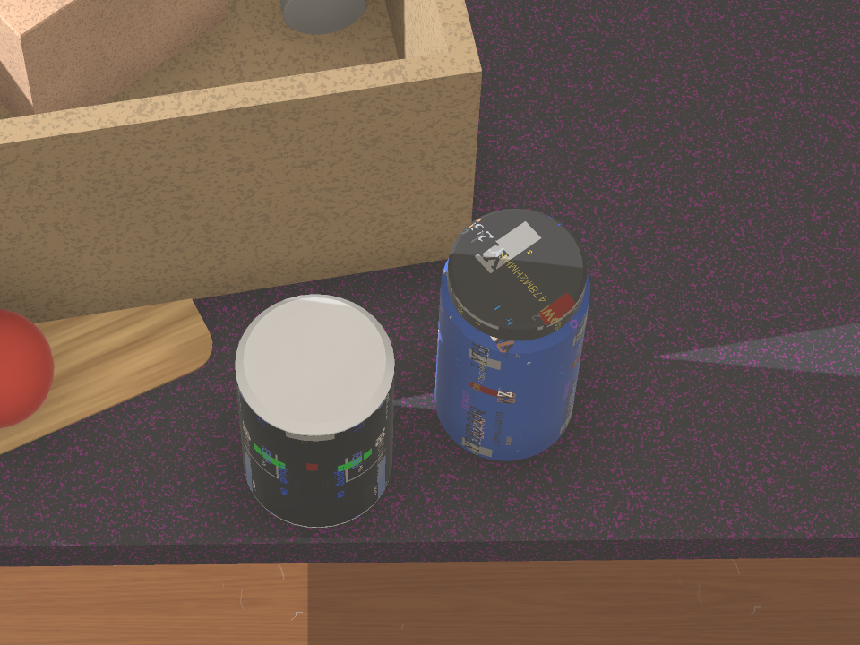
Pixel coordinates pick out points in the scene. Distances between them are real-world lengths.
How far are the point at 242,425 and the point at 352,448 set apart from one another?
0.06 meters

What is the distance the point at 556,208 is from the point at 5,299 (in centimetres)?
29.2

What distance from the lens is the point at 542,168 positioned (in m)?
1.41

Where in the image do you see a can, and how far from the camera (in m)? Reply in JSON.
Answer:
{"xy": [316, 409], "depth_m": 1.213}

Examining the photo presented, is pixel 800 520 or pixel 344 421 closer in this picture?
pixel 344 421

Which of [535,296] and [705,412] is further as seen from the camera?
[705,412]

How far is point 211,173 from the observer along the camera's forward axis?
1.26 m

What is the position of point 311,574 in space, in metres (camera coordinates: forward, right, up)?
(2.295, -0.103, -0.218)

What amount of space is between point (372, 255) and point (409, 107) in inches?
5.29

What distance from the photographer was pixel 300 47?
1439mm

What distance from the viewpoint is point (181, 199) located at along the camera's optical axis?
127.9cm

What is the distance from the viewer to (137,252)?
4.310ft

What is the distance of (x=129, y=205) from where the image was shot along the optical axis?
50.19 inches

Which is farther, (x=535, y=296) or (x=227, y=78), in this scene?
(x=227, y=78)

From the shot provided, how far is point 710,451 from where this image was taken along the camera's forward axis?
52.38 inches

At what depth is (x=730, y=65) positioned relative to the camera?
1444 millimetres

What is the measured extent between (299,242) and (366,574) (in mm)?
995

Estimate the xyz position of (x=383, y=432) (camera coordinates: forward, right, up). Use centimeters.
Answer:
(125.1, -2.2, -5.2)
